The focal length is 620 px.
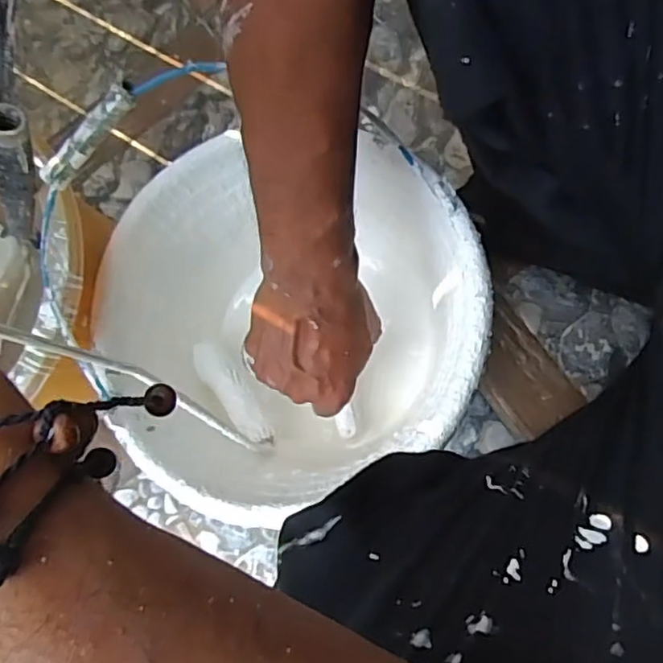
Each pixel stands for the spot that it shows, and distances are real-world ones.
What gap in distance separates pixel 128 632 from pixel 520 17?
268mm

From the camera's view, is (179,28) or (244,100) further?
(179,28)

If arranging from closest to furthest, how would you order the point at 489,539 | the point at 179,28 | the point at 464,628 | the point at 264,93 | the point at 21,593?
the point at 21,593
the point at 464,628
the point at 489,539
the point at 264,93
the point at 179,28

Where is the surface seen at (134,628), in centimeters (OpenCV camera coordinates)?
(-3.6, 5.4, 11.4)

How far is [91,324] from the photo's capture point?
1.582 feet

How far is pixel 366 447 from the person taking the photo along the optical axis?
56.3cm

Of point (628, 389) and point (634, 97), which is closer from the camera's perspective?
point (634, 97)

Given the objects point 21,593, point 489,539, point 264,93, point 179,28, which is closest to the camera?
point 21,593

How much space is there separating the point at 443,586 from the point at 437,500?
0.138 feet

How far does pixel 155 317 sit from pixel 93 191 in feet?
0.963

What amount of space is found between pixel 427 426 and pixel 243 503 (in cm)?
13.9

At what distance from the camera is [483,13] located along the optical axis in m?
0.261

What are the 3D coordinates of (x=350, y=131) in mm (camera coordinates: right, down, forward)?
(10, -100, 312)

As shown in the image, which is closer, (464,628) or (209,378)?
(464,628)

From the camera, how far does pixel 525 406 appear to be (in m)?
0.596

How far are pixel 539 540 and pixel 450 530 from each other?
0.035 meters

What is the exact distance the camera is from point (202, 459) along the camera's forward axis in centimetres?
48.5

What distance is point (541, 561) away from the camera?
0.241 m

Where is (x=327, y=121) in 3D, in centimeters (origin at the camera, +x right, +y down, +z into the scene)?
(-0.2, -10.3, 30.2)

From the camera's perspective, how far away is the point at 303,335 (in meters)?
0.401

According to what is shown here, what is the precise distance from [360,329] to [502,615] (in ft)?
0.718

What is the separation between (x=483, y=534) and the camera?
255 millimetres

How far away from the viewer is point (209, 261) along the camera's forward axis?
0.564 m
